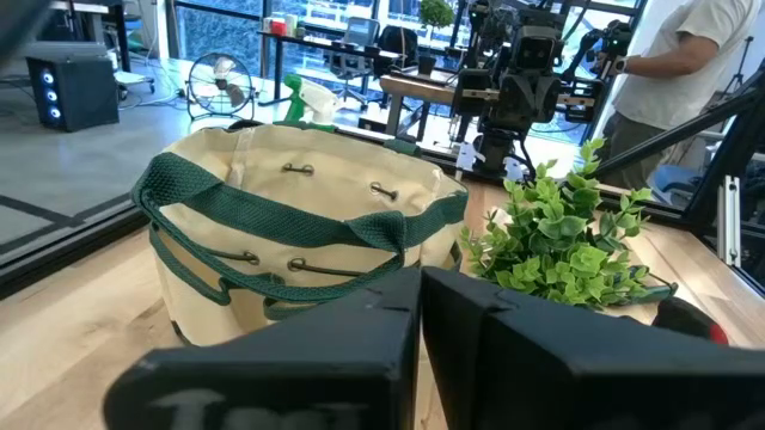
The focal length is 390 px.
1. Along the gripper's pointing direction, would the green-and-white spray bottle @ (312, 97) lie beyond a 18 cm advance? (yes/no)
yes
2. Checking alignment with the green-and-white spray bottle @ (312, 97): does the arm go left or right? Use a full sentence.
For alignment with the green-and-white spray bottle @ (312, 97), the direction of travel is left.
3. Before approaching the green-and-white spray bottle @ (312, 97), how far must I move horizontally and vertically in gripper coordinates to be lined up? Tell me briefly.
Shift 9.2 cm left and 3.5 cm up.
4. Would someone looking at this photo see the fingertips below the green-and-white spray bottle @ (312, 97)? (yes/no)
Yes.
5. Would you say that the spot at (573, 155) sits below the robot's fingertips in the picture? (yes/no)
No.
